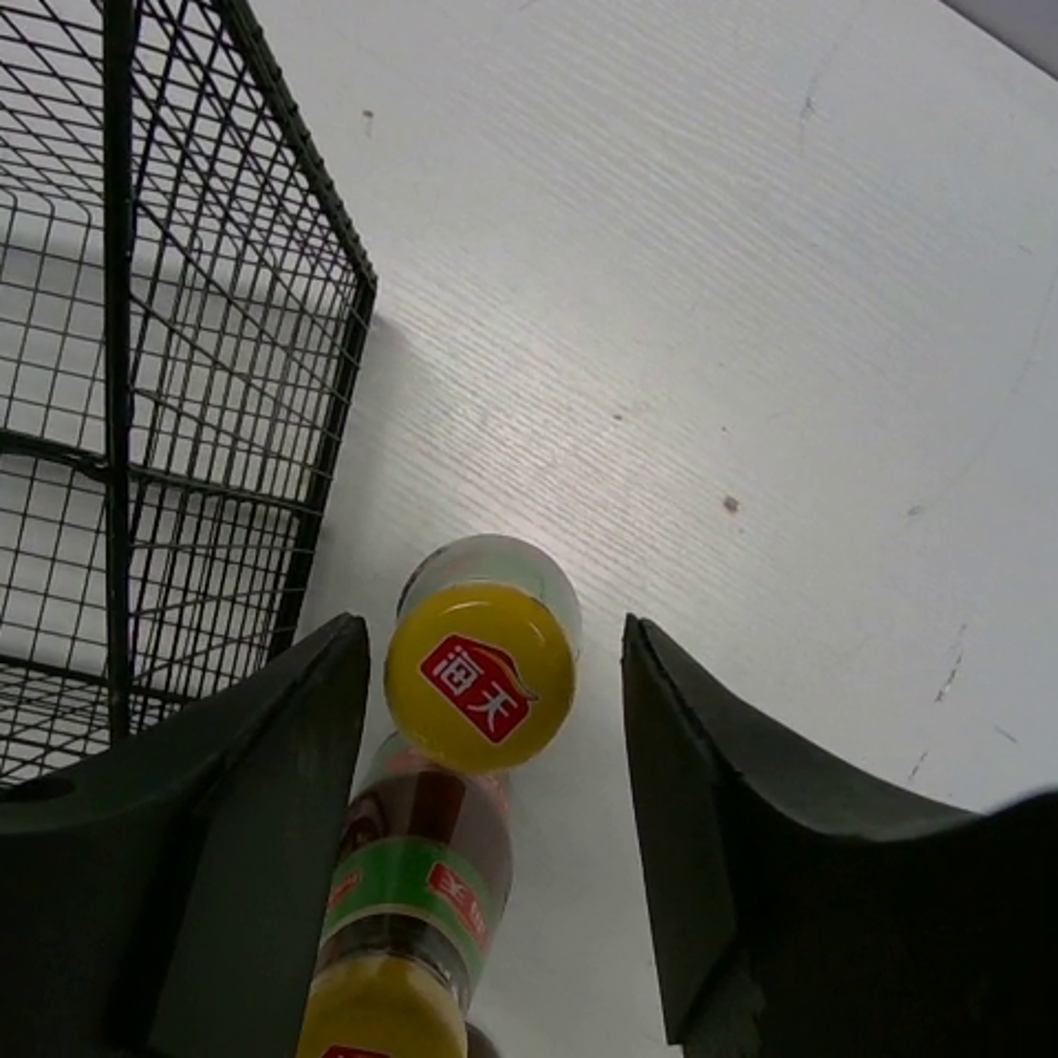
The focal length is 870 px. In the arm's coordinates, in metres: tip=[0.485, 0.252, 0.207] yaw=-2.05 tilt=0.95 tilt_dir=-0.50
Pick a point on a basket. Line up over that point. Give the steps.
Basket: at (40, 303)
Spot straight below the gripper: (492, 637)
Gap right in the picture ≈ -0.176 m
Gap up in the picture ≈ 0.117 m
Picture right, in the arm's axes = (cos(yaw), sin(yaw)) = (cos(-2.05), sin(-2.05)) = (-0.461, -0.887)
Picture up, in the arm's axes = (-sin(yaw), cos(yaw)) = (0.887, -0.461)
Move = gap right × picture right + gap up × picture up = -0.176 × (-0.461, -0.887) + 0.117 × (0.887, -0.461) = (0.185, 0.102) m
Target = tip + move = (0.485, 0.252) + (0.185, 0.102) = (0.670, 0.354) m
Distance to move = √(0.185² + 0.102²) = 0.211 m
Lined up already (within 0.02 m)? 0.211 ≥ 0.02, so no
